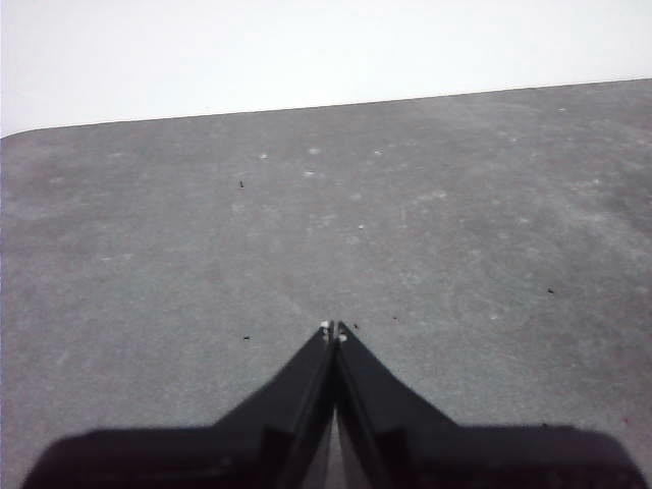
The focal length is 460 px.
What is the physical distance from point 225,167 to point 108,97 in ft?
0.917

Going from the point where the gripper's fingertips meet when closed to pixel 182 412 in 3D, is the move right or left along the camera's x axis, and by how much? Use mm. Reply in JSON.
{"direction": "left", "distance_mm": 84}

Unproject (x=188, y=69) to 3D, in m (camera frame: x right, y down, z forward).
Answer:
(-0.216, -0.263, 0.696)

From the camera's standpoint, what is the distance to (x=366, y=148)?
1.971ft

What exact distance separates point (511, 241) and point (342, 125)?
14.16 inches

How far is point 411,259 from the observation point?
15.02 inches

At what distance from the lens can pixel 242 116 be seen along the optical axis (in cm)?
73.3

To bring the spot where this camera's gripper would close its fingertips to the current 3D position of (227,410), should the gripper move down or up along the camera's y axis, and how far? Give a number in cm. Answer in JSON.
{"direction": "down", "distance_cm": 6.6}

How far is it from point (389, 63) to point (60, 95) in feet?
1.643

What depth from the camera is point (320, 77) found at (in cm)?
74.1

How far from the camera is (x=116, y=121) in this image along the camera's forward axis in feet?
2.366

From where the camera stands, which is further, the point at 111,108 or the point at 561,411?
the point at 111,108

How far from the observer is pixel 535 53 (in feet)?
2.565

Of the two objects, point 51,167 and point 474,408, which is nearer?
point 474,408

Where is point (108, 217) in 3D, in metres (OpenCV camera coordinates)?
(-0.221, -0.027, 0.457)

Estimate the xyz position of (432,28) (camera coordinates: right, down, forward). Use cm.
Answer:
(15.5, -34.1, 72.9)

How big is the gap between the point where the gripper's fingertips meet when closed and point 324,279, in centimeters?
22.7

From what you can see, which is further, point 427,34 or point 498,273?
point 427,34

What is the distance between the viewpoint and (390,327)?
31.2cm

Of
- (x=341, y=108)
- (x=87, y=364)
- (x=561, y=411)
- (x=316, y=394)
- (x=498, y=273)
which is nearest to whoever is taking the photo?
(x=316, y=394)

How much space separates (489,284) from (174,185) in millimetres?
351

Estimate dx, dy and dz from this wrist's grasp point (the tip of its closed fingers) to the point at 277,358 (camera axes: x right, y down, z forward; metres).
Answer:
(-0.035, 0.044, 0.159)

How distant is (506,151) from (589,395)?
381mm

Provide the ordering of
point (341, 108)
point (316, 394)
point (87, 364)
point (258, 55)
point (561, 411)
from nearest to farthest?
1. point (316, 394)
2. point (561, 411)
3. point (87, 364)
4. point (258, 55)
5. point (341, 108)

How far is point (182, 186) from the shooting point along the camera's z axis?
514 millimetres

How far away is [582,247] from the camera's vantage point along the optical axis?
390mm

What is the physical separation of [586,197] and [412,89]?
1.299 ft
